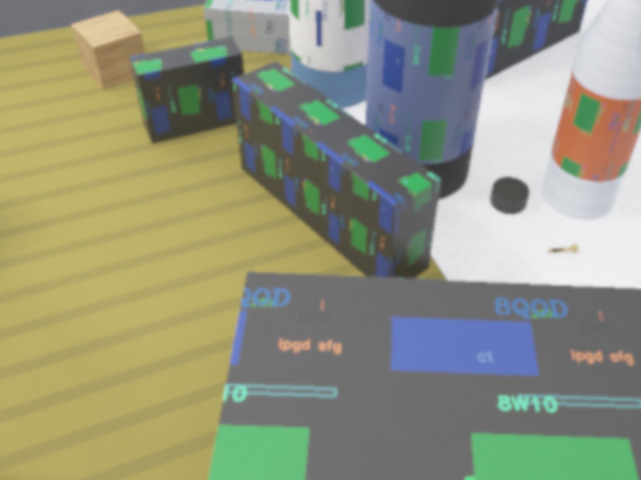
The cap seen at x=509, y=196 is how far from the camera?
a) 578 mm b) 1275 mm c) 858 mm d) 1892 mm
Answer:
a
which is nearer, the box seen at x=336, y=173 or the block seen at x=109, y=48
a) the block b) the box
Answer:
b
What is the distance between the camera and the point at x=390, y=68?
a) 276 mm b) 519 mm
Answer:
b
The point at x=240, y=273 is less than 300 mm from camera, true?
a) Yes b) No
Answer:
b
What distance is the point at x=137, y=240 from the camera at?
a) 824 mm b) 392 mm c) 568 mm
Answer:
c
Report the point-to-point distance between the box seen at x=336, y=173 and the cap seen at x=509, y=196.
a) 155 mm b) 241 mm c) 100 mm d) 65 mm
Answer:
a
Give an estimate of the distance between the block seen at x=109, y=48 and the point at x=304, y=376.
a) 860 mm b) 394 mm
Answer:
b
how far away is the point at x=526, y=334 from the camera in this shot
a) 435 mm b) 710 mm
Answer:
a
